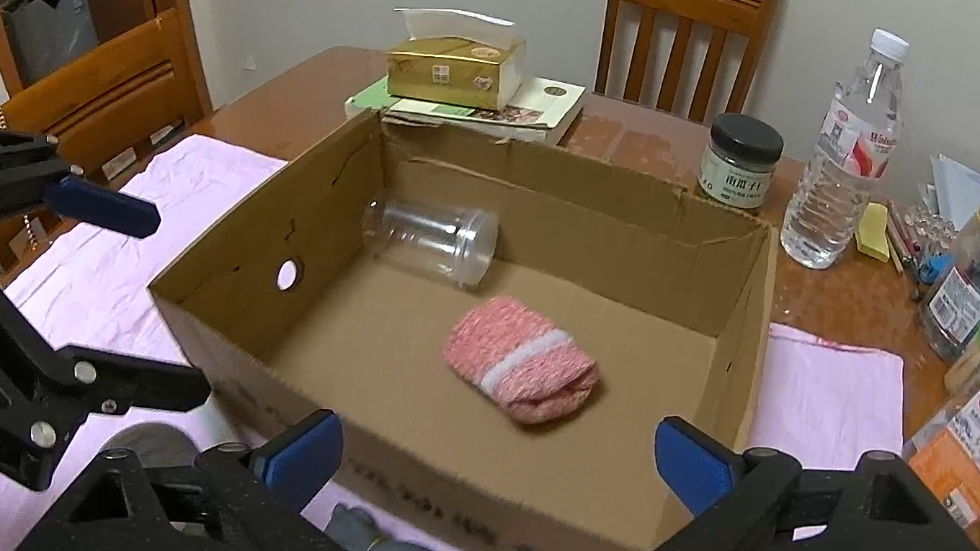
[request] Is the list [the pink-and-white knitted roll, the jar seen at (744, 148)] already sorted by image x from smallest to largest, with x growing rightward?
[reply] yes
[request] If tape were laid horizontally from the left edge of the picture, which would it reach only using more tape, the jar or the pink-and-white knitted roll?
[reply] the jar
